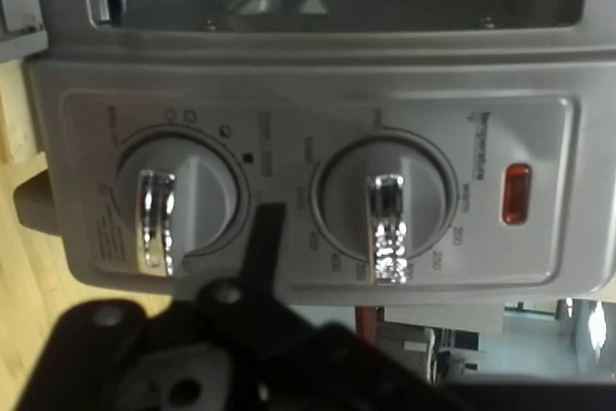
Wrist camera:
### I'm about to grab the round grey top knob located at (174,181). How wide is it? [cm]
3.0 cm

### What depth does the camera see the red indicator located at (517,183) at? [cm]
19.1 cm

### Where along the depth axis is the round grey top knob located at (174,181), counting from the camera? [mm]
181 mm

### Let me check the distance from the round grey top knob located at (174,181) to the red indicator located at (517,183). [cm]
9.5 cm

